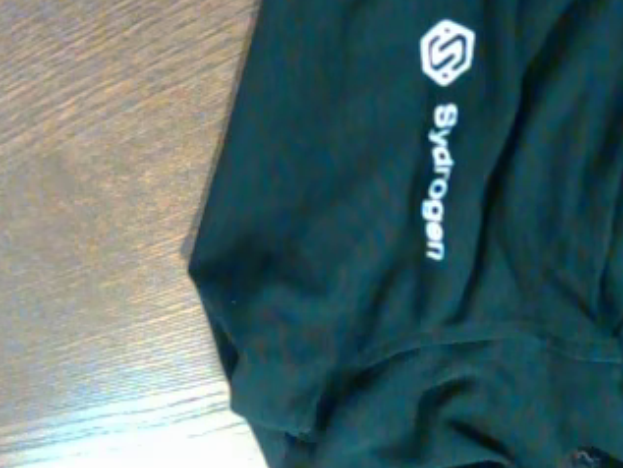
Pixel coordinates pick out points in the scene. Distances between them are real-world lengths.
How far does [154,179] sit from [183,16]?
0.253ft

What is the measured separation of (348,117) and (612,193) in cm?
10.4

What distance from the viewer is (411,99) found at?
265 mm

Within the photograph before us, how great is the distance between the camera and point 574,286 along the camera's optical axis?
24.4 cm

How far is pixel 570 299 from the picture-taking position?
24.5 cm

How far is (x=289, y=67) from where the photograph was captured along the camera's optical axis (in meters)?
0.274

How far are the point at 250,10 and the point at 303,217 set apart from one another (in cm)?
9.3

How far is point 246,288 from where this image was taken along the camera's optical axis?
288 millimetres

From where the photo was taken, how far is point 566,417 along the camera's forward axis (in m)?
0.263

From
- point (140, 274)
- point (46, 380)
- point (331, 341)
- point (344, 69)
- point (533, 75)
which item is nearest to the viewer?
point (533, 75)

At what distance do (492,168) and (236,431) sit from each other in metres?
0.186

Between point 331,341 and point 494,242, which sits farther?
point 331,341

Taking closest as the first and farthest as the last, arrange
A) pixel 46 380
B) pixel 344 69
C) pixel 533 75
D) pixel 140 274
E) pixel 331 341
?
pixel 533 75, pixel 344 69, pixel 331 341, pixel 140 274, pixel 46 380

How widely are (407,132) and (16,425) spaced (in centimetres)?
28.1

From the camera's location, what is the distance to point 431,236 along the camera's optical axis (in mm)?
266

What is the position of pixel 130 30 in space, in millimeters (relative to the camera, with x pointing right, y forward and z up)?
(-84, 290, 94)

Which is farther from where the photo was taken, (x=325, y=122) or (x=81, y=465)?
(x=81, y=465)

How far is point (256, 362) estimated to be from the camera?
287 mm

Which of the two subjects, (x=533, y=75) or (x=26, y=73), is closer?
(x=533, y=75)

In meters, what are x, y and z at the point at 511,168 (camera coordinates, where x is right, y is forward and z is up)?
(0.073, 0.243, 0.024)

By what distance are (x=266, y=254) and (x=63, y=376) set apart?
14.8cm

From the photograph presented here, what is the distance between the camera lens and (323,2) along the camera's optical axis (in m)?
0.263

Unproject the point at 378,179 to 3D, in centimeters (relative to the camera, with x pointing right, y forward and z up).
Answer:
(2.8, 27.6, 2.3)
